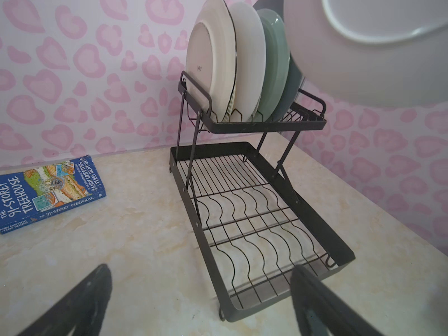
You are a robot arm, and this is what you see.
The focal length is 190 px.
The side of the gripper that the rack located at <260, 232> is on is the right.
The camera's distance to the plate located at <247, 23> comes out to 26.9 centimeters.
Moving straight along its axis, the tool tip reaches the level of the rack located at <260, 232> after 28.0 centimeters.
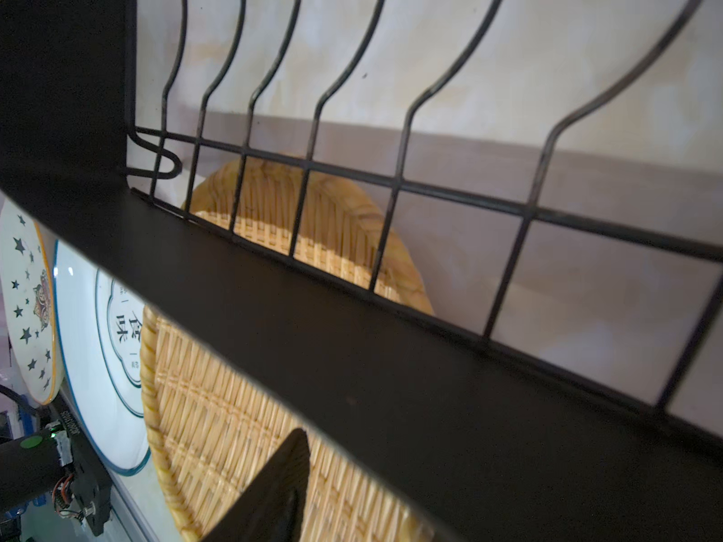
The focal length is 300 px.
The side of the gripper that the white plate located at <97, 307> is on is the left.
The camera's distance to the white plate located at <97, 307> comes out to 27.7 centimeters.
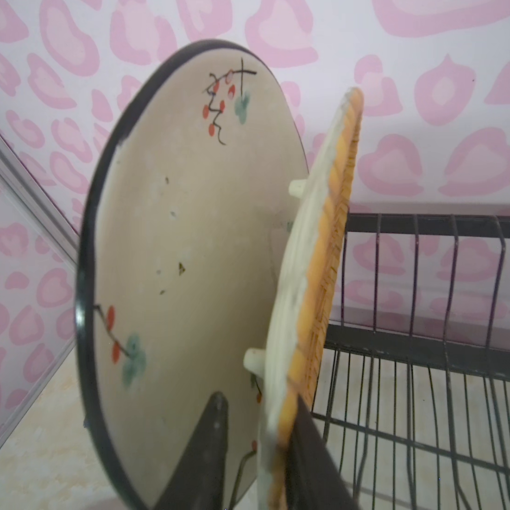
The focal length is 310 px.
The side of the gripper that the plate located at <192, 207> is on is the left.
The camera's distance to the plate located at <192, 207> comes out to 12.4 centimeters.
